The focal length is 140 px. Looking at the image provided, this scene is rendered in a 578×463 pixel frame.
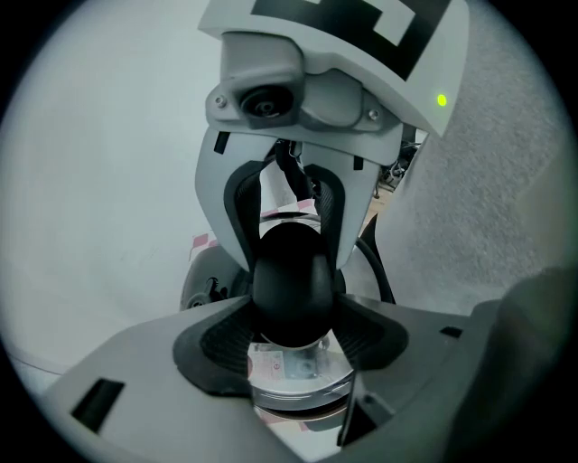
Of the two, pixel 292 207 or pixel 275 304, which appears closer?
pixel 275 304

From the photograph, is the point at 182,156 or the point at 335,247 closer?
the point at 335,247

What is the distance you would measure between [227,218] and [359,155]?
0.102 m

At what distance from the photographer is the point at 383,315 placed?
4.5 centimetres

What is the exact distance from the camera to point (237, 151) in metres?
0.075

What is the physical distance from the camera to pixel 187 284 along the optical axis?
0.126 meters

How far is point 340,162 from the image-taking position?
7.9 cm

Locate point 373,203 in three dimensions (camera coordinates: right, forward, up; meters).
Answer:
(1.063, 1.598, 0.315)

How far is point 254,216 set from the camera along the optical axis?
4.70 inches

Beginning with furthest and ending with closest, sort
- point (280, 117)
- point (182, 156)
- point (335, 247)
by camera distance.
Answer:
point (182, 156) → point (335, 247) → point (280, 117)

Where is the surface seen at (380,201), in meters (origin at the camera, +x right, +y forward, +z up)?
(1.189, 1.611, 0.360)

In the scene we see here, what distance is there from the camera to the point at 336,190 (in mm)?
93

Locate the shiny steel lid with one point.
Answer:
[302,375]

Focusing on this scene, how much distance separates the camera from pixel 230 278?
0.127 meters

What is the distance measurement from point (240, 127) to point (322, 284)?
0.364ft

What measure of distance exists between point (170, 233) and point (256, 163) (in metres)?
0.649

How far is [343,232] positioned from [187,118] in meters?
0.686

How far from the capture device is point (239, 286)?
126 mm
